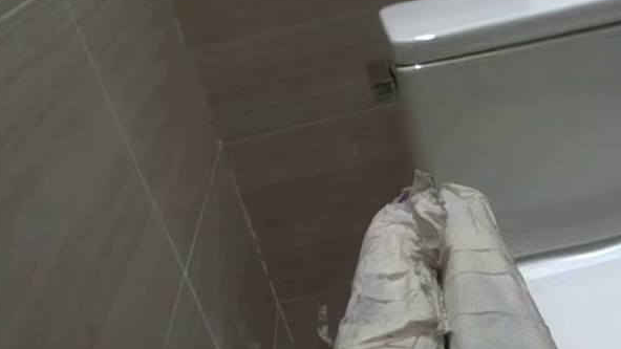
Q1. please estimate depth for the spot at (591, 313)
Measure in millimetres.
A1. Looks like 701 millimetres.

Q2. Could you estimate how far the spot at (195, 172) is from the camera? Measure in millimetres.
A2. It's roughly 870 millimetres from the lens.

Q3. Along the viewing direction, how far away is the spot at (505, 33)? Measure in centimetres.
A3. 71.8 centimetres or so.

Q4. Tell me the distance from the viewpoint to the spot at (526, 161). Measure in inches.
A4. Depth: 30.6 inches.

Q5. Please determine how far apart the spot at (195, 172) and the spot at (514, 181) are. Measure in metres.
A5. roughly 0.391 metres

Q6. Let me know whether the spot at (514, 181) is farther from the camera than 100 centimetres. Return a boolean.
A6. False

